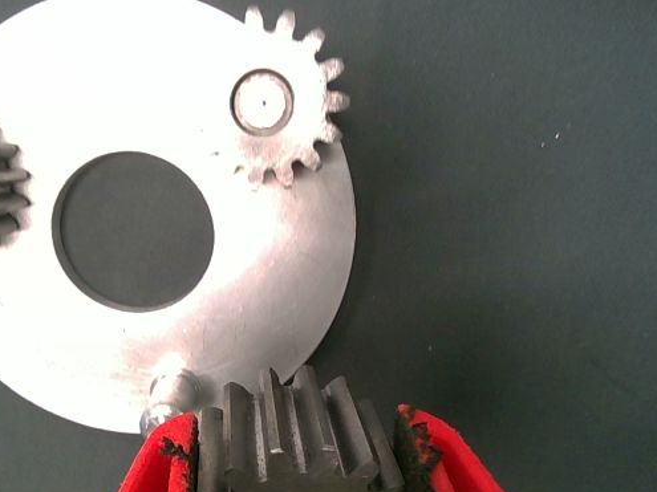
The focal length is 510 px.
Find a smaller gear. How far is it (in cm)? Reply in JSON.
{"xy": [282, 100], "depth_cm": 12.4}
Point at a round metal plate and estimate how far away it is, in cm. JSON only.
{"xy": [102, 70], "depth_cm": 14.5}
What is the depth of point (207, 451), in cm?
8.8
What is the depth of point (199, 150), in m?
0.150
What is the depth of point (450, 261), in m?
0.165
